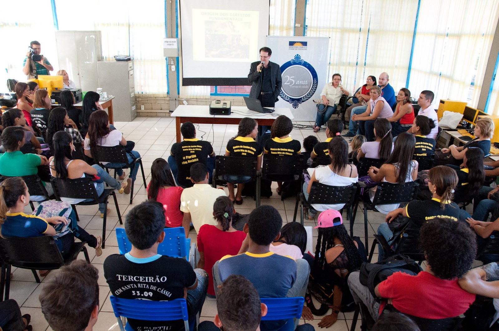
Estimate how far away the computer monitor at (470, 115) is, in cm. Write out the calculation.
Opposite edges: (471, 107), (467, 121)
Physical size ≈ 21.6 cm
Size in the image = √((471 - 467)² + (121 - 107)²) = 15 px
Focal length ≈ 340 px
Depth = focal length · physical size / size in the image = 340 · 21.6 / 15 = 489.6 cm
